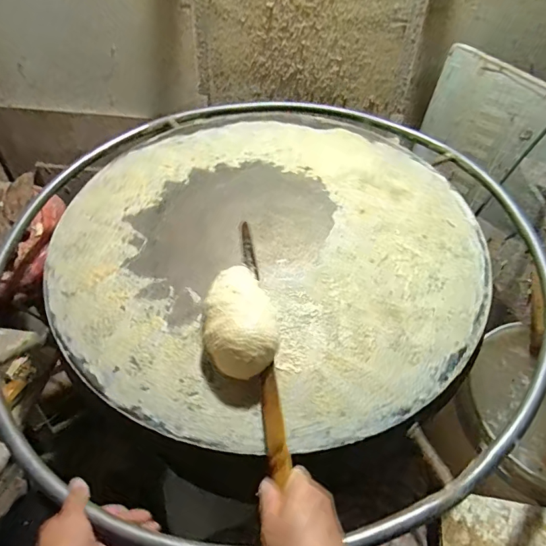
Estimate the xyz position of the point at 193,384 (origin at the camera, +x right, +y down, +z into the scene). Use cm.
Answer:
(-9.3, 13.1, 50.8)

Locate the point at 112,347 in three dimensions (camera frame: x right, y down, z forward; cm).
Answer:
(-19.9, 9.2, 53.6)

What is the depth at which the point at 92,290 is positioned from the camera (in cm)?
59.2

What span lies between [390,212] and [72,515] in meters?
0.571

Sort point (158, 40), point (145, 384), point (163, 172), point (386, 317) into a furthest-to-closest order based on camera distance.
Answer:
point (158, 40)
point (163, 172)
point (386, 317)
point (145, 384)

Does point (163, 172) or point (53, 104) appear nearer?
point (163, 172)

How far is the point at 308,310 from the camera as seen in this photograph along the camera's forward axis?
0.570 meters

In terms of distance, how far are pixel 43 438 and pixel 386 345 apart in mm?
1105

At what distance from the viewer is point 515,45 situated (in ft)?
2.956

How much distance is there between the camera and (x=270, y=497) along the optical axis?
0.400 metres

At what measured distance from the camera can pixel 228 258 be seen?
2.032 feet

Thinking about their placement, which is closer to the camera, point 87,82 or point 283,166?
point 283,166

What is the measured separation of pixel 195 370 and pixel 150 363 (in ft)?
0.188

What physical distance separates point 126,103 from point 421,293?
91.3 centimetres

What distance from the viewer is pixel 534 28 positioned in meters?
0.881

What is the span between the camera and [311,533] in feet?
1.152

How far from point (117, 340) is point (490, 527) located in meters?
0.549

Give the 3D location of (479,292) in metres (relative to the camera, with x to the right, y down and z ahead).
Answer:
(0.284, 0.027, 0.597)

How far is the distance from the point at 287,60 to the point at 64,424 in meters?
1.142

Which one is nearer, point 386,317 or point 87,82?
point 386,317

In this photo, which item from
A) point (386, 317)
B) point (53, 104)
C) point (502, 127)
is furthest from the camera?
point (53, 104)

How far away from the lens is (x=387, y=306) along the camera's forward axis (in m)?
0.575

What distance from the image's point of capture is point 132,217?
676 mm
